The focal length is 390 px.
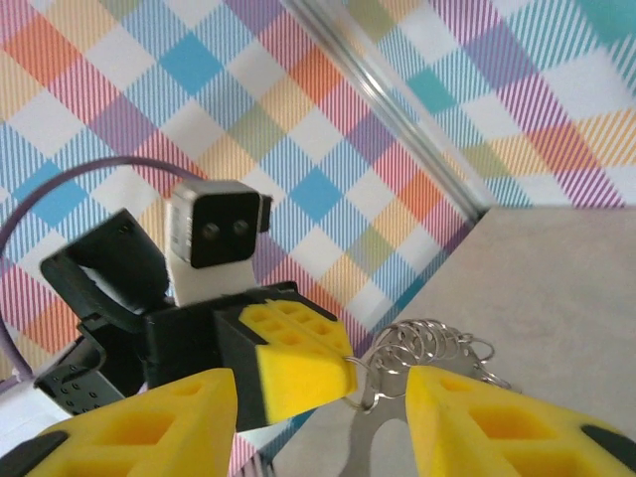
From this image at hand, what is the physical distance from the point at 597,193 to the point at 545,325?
0.798 ft

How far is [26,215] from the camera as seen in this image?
0.68m

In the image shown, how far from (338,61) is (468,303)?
54.6 cm

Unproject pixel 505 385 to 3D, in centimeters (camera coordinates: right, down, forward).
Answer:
(25.4, 19.2, 51.3)

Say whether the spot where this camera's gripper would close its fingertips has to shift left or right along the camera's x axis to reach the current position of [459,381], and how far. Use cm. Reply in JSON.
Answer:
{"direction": "right", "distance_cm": 2.9}

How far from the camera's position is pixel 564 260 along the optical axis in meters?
0.60

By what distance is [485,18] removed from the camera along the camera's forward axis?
52.4 cm

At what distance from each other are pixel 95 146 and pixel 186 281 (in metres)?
0.62

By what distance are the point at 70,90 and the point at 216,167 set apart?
0.28 m

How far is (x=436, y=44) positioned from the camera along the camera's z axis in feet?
2.05

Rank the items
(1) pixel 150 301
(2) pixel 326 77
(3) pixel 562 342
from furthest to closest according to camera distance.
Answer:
1. (2) pixel 326 77
2. (3) pixel 562 342
3. (1) pixel 150 301

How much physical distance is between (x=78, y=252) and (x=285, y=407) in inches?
6.50

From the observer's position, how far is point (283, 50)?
30.80 inches

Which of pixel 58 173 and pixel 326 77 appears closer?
pixel 58 173

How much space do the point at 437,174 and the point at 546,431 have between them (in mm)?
881

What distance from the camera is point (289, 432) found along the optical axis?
2.778 feet

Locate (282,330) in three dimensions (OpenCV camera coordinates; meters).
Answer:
(-0.014, 0.042, 0.181)

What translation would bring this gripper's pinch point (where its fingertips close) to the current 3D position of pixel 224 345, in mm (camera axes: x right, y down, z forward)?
(-44, 15, 94)

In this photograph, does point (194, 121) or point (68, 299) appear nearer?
point (68, 299)

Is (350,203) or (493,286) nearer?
(493,286)

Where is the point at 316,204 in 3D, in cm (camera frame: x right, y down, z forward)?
(0.7, -7.5, 82.5)

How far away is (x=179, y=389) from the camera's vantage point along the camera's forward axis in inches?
3.13

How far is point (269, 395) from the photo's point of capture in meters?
0.16

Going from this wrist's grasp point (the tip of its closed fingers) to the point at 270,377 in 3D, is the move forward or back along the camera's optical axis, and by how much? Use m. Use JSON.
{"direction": "forward", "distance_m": 0.071}

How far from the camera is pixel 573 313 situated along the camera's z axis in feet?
1.71

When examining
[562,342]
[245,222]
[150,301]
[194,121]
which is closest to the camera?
[245,222]

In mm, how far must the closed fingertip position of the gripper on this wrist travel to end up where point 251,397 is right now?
93
